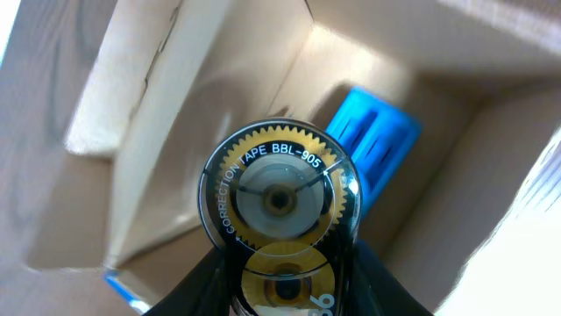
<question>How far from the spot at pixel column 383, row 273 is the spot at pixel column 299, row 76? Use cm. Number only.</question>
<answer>18</answer>
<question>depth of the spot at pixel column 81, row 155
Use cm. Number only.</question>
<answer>28</answer>
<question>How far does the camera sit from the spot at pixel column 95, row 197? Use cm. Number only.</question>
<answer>28</answer>
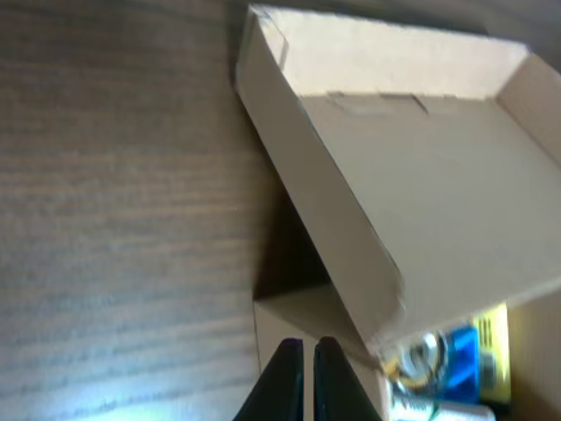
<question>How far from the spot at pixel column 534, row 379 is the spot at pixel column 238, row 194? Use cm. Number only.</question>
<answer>24</answer>
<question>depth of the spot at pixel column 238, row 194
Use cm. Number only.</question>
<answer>21</answer>
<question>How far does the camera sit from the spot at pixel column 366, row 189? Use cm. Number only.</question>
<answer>18</answer>
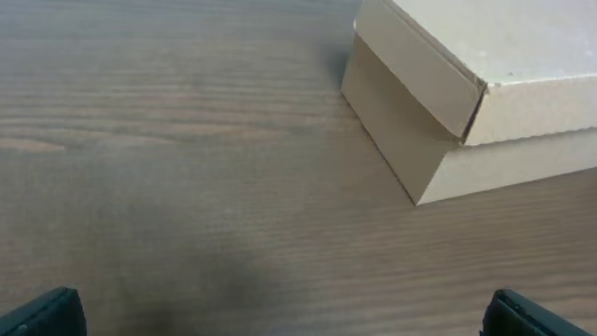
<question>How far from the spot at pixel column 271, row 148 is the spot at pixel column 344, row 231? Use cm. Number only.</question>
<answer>8</answer>
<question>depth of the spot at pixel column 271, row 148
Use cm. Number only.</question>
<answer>32</answer>
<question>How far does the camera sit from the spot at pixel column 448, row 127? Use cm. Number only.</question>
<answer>26</answer>
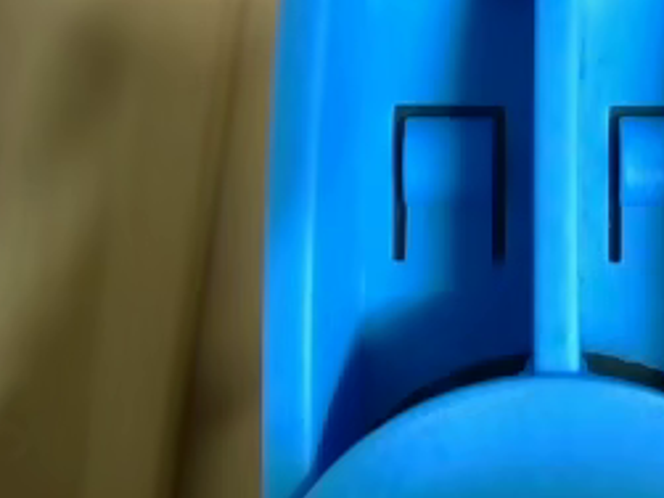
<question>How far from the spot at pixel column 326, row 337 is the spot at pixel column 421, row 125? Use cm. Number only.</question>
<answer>2</answer>
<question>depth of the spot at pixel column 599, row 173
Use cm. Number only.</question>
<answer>8</answer>
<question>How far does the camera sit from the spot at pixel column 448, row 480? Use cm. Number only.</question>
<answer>7</answer>
